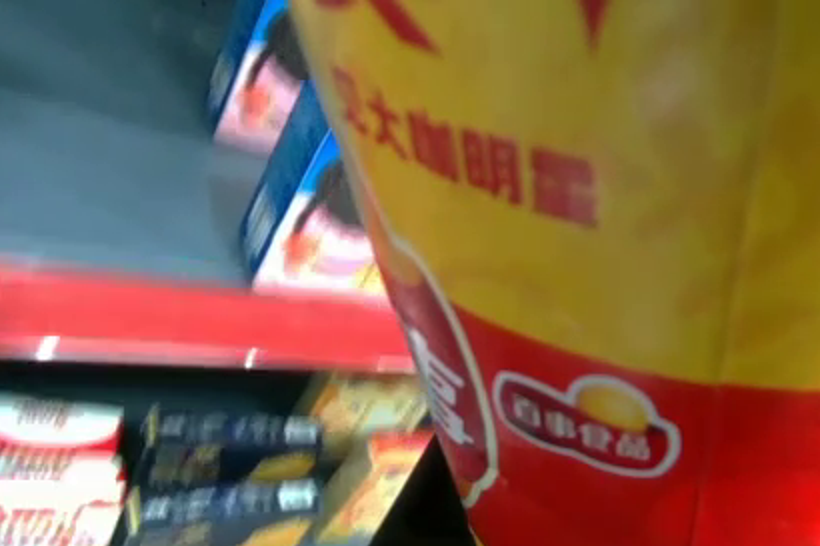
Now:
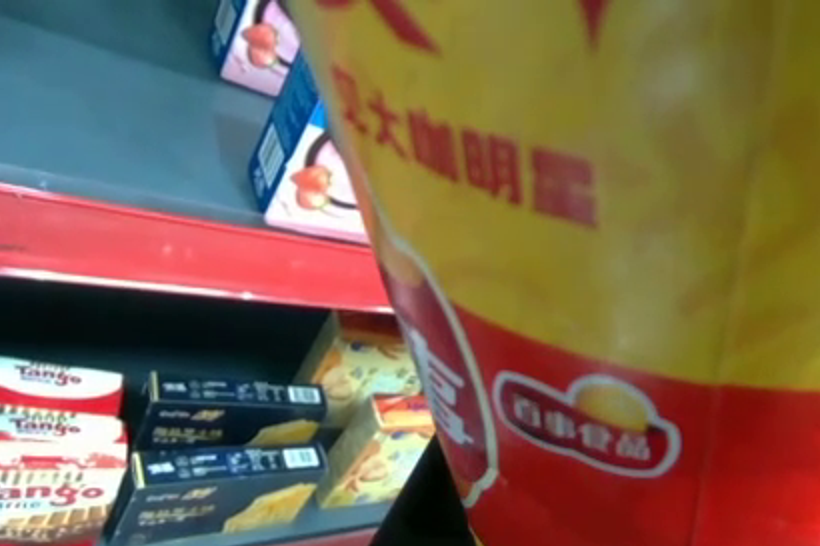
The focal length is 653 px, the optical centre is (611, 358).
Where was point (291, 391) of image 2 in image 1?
[287, 430]
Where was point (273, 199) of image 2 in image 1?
[263, 261]
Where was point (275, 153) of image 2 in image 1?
[265, 217]
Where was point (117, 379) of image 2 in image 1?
[115, 419]
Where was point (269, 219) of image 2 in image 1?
[258, 281]
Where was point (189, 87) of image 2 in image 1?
[183, 149]
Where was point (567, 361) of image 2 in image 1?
on the gripper
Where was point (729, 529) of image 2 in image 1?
on the gripper
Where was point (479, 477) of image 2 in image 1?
on the gripper
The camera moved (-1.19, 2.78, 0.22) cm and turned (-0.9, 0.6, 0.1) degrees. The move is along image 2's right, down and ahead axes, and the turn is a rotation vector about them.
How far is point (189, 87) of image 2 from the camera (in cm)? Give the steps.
Same point in image 1: (183, 149)
Lens distortion: small
Corrected for the turn = (183, 149) rotated by (0.9, -0.6, -0.1) degrees = (171, 137)
Parallax in y = 137 - 87 = 50 px
Pixels from centre = 137 - 358 = -221 px
Depth = (focal length × move down - pixels from centre × move ahead) / parallax = (653 × 2.78 - (-221) × 0.22) / 50 = (1815.34 - (-48.62)) / 50 = 1863.96 / 50 = 37.3 cm
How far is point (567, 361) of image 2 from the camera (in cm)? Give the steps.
Same point in image 1: it moves with the camera, so can't triangulate
Estimated depth ≈ 5.0 cm
